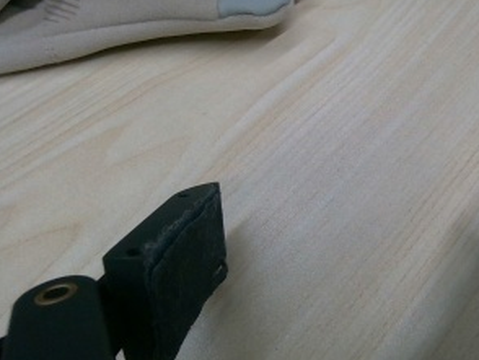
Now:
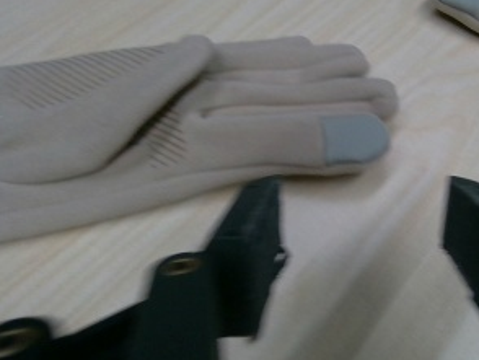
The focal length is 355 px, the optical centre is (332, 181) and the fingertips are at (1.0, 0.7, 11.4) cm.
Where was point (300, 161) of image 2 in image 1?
[193, 13]
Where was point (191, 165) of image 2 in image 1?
[84, 21]
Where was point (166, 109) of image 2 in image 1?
out of view
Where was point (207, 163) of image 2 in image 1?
[100, 19]
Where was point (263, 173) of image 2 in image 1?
[157, 30]
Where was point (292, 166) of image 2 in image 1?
[185, 20]
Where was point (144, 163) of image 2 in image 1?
[37, 24]
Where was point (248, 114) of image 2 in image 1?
out of view
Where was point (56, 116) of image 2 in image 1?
out of view
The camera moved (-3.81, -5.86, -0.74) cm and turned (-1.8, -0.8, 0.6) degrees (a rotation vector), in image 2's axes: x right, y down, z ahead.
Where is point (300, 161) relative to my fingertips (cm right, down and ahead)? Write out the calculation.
In image 1: (193, 13)
Lens distortion: small
With the camera's turn undone = (193, 13) rotated by (1.8, 0.8, -0.6) degrees = (195, 2)
Shift in y = 2 − 161 = -159 px
Pixels from centre = 2 − 181 = -179 px
Depth = (focal length × move down − pixels from centre × move ahead) ÷ shift = (355 × (-5.86) − (-179) × (-0.74)) ÷ (-159) = (-2080.3 − 132.46) ÷ (-159) = -2212.76 ÷ (-159) = 13.9 cm
Right of the camera = (x − centre x) × depth ÷ focal length = (300 − 332) × 13.9 ÷ 355 = -1.3 cm
Down from the camera = (y − centre y) × depth ÷ focal length = (161 − 181) × 13.9 ÷ 355 = -0.8 cm
From the fingertips = (right, down, depth) − fingertips = (-1.3, -0.8, 13.9) − (1.0, 0.7, 11.4) = (-2.3, -1.5, 2.5) cm
Between the fingers? no
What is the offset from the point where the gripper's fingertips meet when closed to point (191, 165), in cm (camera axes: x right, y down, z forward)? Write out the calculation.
In image 1: (84, 21)
Lens distortion: small
With the camera's turn undone = (84, 21) rotated by (1.8, 0.8, -0.6) degrees = (86, 12)
Shift in y = 12 − 165 = -153 px
Pixels from centre = 12 − 181 = -169 px
Depth = (focal length × move down − pixels from centre × move ahead) ÷ shift = (355 × (-5.86) − (-169) × (-0.74)) ÷ (-153) = (-2080.3 − 125.06) ÷ (-153) = -2205.36 ÷ (-153) = 14.4 cm
Right of the camera = (x − centre x) × depth ÷ focal length = (191 − 332) × 14.4 ÷ 355 = -5.7 cm
Down from the camera = (y − centre y) × depth ÷ focal length = (165 − 181) × 14.4 ÷ 355 = -0.6 cm
From the fingertips = (right, down, depth) − fingertips = (-5.7, -0.6, 14.4) − (1.0, 0.7, 11.4) = (-6.7, -1.3, 3.0) cm
Between the fingers? no
